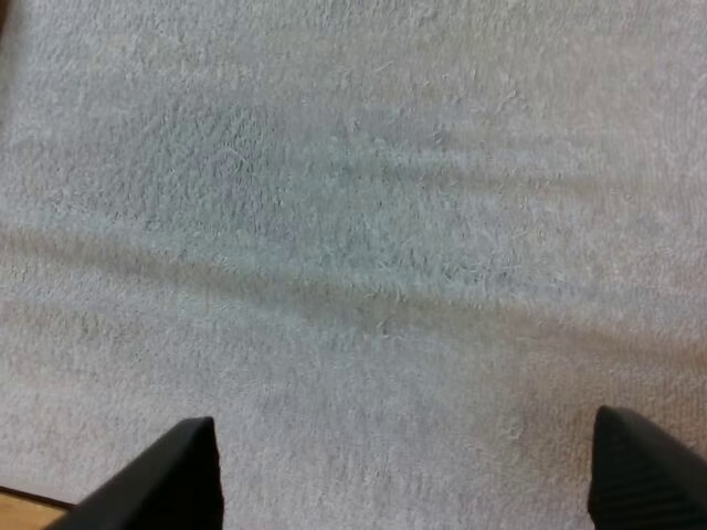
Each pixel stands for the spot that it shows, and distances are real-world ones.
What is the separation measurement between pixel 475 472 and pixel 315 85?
21.9 centimetres

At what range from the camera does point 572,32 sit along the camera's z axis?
32.9 centimetres

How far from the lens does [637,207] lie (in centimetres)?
31.0

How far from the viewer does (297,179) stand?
36.9 cm

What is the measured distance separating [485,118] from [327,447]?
18.5 cm

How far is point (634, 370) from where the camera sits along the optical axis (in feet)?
0.993

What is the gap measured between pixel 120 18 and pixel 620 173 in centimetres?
31.3

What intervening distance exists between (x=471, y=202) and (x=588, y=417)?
11.5 cm

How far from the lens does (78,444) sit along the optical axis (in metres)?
0.392

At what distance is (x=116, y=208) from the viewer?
0.408 metres

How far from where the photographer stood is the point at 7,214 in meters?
0.436

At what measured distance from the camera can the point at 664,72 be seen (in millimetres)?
313

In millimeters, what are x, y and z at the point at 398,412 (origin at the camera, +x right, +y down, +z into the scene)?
(18, 68, 335)

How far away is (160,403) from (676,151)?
0.294 meters

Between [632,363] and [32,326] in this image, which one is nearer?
[632,363]

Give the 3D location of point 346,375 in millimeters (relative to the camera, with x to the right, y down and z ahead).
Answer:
(-8, 52, 347)

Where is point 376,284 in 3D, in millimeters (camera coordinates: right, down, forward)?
(7, 5, 348)

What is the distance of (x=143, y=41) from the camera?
1.365 ft
